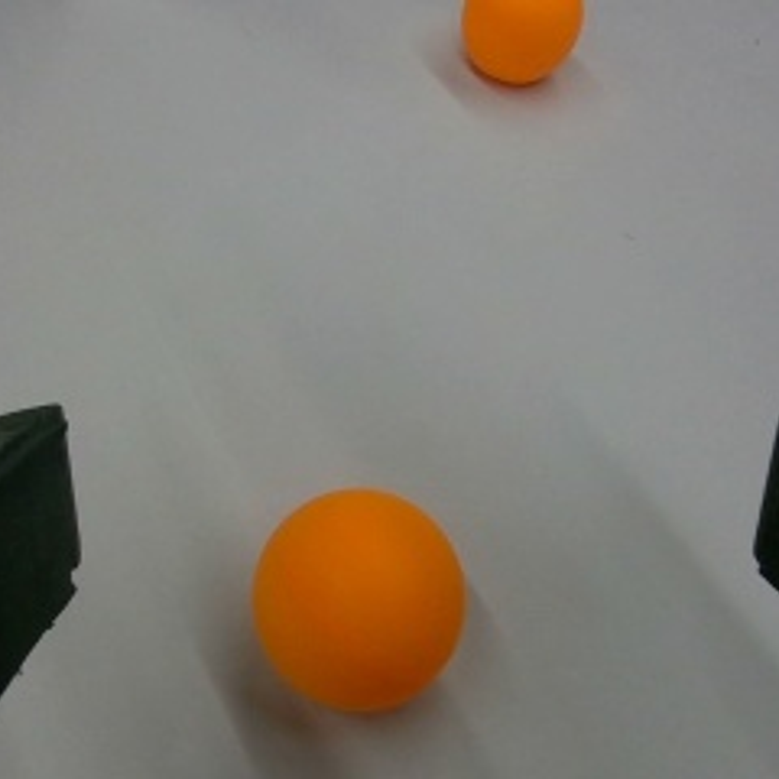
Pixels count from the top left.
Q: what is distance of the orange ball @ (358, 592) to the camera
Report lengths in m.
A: approximately 0.118 meters
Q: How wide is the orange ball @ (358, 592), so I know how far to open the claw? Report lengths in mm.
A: approximately 37 millimeters
